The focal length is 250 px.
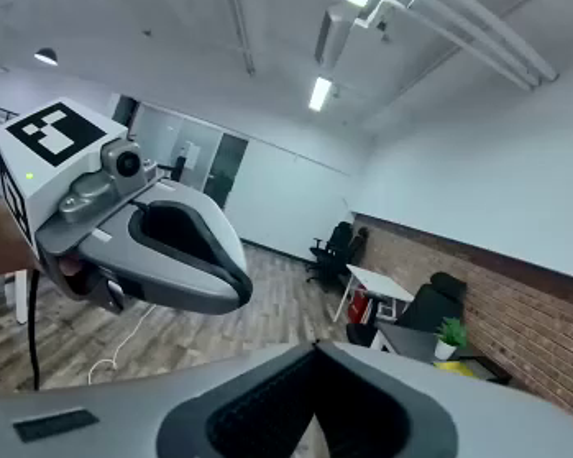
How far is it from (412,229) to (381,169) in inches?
63.21

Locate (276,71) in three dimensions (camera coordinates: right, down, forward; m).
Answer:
(-0.231, -2.935, 4.193)

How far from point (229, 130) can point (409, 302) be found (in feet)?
14.531

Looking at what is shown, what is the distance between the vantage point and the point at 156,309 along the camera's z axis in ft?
6.559

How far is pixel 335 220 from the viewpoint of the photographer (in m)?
5.115

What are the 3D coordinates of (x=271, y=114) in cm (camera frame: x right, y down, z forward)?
(-32.5, -230.3, 474.6)

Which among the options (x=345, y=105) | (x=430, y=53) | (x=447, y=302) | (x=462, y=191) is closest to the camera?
(x=447, y=302)

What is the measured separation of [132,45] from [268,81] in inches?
126.70

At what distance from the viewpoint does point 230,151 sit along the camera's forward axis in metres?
4.919

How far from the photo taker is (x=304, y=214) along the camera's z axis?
507.6 cm

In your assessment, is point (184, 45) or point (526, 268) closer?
point (526, 268)

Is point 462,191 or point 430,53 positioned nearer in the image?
point 462,191

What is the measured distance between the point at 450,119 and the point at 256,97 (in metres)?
3.698

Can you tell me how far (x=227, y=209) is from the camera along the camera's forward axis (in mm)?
5052

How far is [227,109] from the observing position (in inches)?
185.01

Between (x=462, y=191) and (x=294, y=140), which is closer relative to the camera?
(x=462, y=191)

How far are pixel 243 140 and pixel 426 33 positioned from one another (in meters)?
3.777

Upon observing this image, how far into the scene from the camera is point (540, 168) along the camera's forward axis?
1.092 m

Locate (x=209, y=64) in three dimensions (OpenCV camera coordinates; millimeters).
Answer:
(-1648, -3345, 4510)

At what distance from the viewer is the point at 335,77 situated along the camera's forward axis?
3.222 metres

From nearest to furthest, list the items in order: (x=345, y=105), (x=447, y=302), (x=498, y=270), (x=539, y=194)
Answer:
(x=539, y=194) → (x=498, y=270) → (x=447, y=302) → (x=345, y=105)

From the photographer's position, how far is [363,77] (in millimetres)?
3018

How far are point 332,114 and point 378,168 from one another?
1.598 metres
